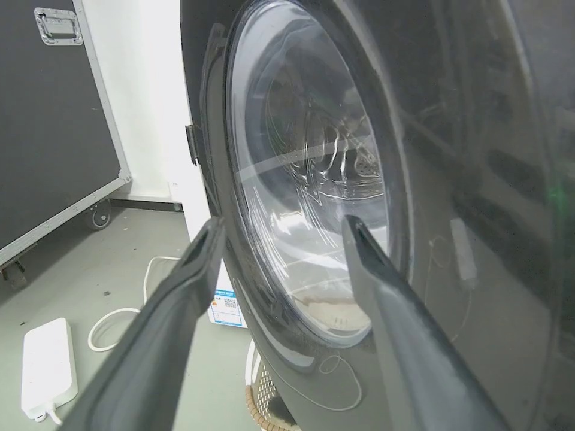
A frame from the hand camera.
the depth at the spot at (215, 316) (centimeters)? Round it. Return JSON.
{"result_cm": 68}
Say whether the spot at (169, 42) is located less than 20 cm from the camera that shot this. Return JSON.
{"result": false}
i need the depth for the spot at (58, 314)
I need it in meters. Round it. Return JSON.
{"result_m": 0.79}
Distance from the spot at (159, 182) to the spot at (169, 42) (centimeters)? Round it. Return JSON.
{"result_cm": 89}
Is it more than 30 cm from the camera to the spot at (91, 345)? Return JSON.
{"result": true}
